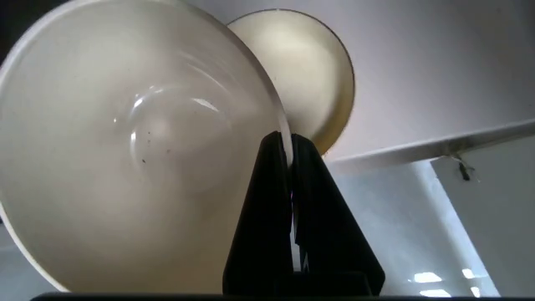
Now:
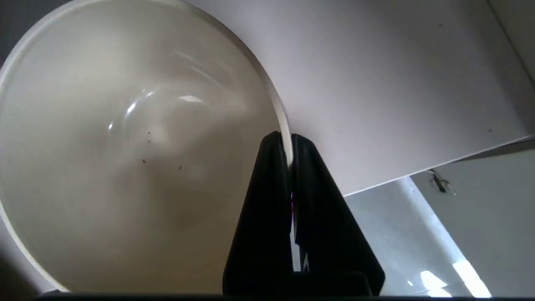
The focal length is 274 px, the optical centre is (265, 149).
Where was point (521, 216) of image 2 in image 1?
out of view
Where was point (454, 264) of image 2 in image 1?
[462, 260]
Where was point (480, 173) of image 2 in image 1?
[510, 161]
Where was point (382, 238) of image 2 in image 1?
[395, 227]
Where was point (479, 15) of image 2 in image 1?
out of view
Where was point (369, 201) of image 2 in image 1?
[389, 191]
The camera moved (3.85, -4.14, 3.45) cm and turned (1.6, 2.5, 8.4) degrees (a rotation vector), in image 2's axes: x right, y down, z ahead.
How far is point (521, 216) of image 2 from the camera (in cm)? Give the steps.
Match in image 1: out of view, so can't triangulate
Estimated depth ≈ 25.4 cm
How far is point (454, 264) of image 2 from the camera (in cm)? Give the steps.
Match in image 1: (462, 260)
Lens distortion: small
With the camera's turn undone = (462, 260) rotated by (-1.6, -2.5, -8.4) degrees = (460, 237)
Parallax in y = 237 - 264 = -27 px
Pixels from centre = 237 - 149 = 88 px
Depth = (focal length * move down - pixels from centre * move ahead) / parallax = (274 * (-4.14) - 88 * 3.45) / (-27) = (-1134.36 - 303.6) / (-27) = -1437.96 / (-27) = 53.3 cm
